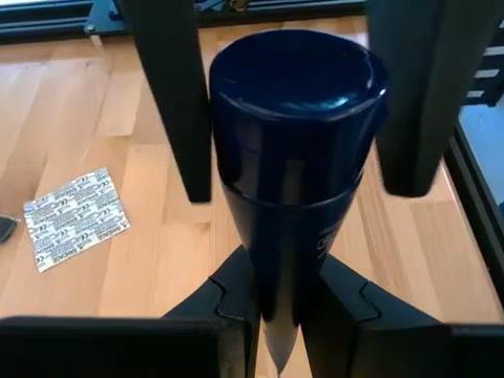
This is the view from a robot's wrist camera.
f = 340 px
Question: If we moved the white printed packet instead of the camera, which way sideways would it need to go to be horizontally centred in the photo?
Answer: right

Question: Which way, closer to the camera or farther from it, must the dark navy mini tube be carried to arrive at the white printed packet?
Answer: farther

Question: Getting the dark navy mini tube to the white printed packet means moving it which way on screen, right or left?
Answer: left

